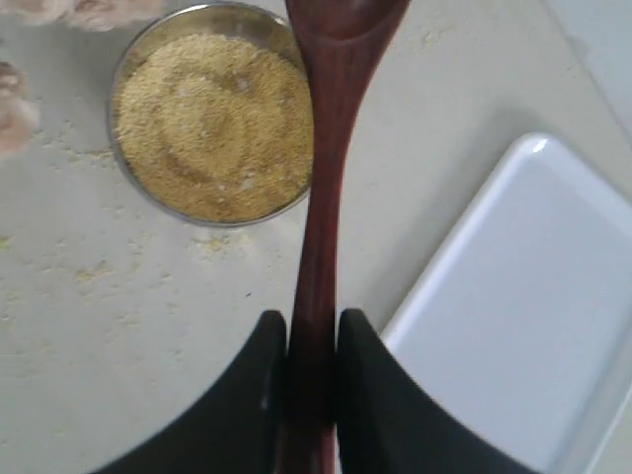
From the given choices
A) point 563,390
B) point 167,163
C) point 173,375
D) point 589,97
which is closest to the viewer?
point 167,163

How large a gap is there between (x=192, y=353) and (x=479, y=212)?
0.789ft

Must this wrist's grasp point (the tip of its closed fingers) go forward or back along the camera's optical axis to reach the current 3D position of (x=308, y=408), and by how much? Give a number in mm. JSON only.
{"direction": "back", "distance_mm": 22}

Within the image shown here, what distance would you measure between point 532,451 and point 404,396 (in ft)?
1.188

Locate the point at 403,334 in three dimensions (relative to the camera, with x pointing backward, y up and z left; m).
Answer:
(-0.363, -0.087, -0.067)

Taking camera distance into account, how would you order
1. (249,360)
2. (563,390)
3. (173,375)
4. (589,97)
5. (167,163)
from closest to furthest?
(249,360)
(167,163)
(173,375)
(563,390)
(589,97)

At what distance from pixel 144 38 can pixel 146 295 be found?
0.164 meters

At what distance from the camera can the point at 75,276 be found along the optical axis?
320mm

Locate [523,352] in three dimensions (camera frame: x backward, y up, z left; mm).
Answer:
(-383, -105, -164)

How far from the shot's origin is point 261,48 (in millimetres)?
329

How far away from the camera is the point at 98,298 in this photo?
32.1 cm

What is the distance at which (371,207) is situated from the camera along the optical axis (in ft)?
1.223

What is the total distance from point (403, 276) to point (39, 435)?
263mm

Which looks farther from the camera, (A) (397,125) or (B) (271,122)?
(A) (397,125)

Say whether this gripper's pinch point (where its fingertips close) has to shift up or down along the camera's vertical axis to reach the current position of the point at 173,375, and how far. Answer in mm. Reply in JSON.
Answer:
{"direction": "down", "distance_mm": 73}

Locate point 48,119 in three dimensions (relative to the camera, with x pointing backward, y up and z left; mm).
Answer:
(-331, 66, 179)

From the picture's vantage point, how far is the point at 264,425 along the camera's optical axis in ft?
0.234

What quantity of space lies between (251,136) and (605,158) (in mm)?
313

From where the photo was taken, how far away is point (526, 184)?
0.404 meters

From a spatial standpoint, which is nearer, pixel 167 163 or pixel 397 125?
pixel 167 163

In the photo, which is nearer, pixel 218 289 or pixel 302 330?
pixel 302 330

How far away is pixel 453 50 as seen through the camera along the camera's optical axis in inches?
16.03

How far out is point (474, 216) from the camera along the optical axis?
0.385m

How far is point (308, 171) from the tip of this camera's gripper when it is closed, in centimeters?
20.6

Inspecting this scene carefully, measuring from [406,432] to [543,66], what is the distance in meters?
0.431

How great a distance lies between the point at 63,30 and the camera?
1.122 feet

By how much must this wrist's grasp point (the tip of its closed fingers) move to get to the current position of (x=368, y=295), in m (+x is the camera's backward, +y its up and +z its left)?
(-0.242, -0.027, -0.042)
